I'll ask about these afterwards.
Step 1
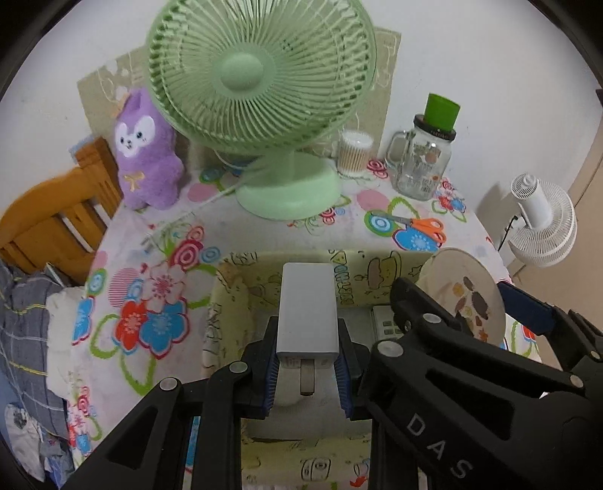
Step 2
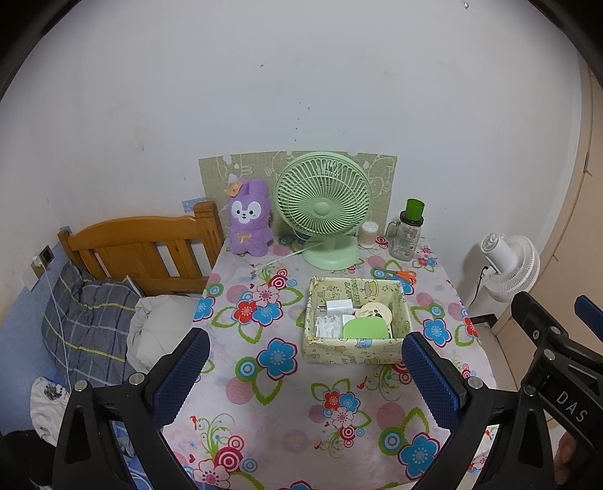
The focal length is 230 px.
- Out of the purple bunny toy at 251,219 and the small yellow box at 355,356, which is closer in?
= small yellow box
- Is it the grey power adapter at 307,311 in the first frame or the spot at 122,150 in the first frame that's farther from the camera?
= spot at 122,150 in the first frame
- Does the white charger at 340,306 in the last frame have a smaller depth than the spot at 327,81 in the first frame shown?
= No
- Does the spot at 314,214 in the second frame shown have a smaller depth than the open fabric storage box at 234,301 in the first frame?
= No
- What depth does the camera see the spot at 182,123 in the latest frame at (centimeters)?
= 51.5
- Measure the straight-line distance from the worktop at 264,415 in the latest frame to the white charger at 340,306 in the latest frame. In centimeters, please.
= 26.9
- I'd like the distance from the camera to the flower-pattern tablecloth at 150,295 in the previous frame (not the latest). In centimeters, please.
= 25.2
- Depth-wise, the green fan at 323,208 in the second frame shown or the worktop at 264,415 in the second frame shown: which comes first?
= worktop
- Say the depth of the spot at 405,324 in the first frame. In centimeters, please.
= 9.2
